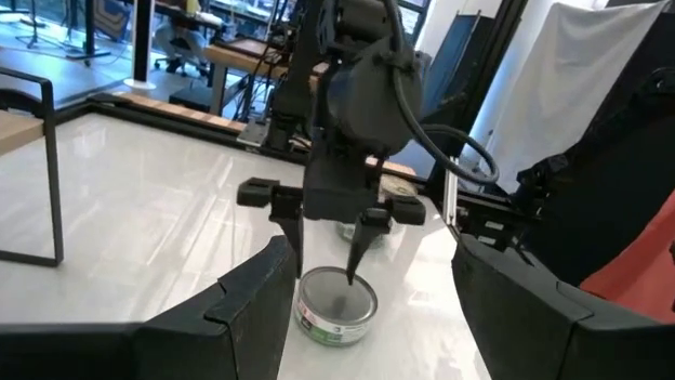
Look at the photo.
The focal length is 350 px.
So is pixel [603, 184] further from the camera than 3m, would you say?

no

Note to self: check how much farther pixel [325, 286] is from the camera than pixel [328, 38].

approx. 0.086m

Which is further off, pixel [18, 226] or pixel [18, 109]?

pixel [18, 109]

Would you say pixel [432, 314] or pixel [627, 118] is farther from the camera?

pixel [627, 118]

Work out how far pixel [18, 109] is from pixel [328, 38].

approx. 0.586m

